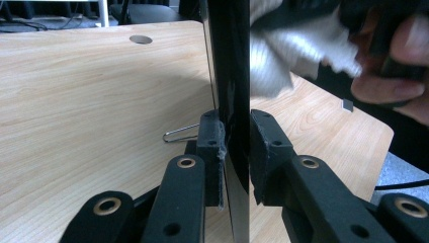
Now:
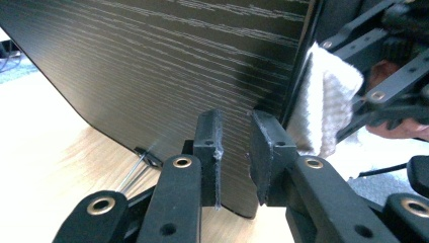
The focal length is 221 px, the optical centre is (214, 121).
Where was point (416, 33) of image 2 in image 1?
out of view
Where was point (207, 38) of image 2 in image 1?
out of view
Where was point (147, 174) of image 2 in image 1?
hidden
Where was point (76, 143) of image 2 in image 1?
[145, 89]
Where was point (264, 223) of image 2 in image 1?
hidden
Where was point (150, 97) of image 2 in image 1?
hidden
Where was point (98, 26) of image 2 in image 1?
out of view
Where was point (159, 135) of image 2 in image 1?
hidden
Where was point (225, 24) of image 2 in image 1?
out of view
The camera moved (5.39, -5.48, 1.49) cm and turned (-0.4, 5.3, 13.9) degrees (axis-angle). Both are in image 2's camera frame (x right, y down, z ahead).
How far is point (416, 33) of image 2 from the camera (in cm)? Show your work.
Same point in image 1: out of view, so can't triangulate
Estimated depth ≈ 12.3 cm
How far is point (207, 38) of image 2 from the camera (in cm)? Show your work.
Same point in image 1: out of view, so can't triangulate
Estimated depth ≈ 9.0 cm
